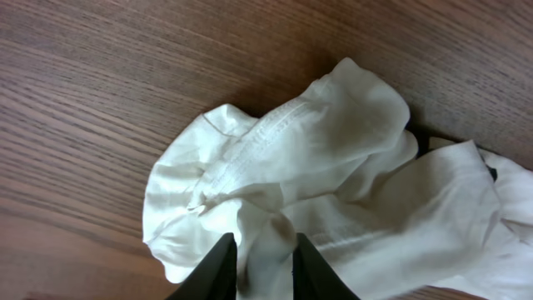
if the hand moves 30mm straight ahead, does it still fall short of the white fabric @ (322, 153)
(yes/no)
Yes.
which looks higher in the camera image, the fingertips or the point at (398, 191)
The point at (398, 191).
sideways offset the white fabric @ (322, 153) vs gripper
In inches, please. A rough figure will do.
right: 1
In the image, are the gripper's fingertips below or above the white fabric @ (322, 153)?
Below.
